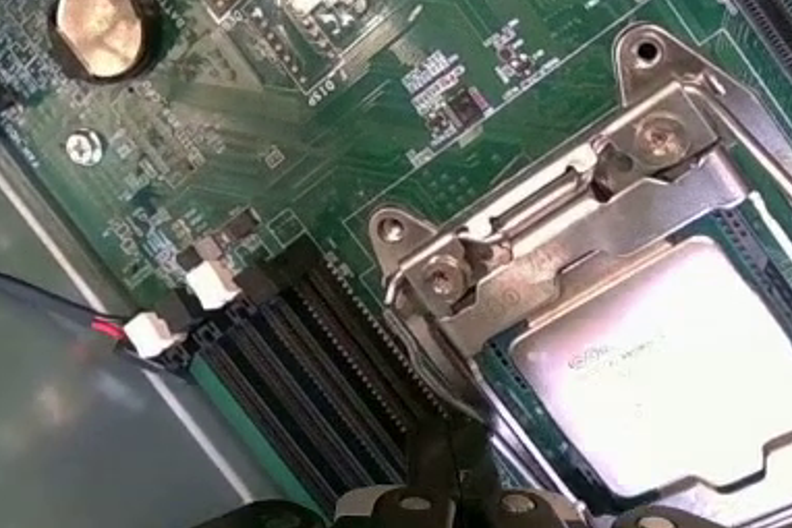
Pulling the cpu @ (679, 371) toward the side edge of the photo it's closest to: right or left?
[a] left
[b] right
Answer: [b]
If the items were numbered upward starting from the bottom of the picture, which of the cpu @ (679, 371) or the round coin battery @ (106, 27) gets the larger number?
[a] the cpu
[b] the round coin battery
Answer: [b]
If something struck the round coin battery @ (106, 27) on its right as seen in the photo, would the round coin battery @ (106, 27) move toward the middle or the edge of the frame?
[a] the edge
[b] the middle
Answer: [a]
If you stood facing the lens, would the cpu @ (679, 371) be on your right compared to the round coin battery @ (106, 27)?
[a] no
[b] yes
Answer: [a]
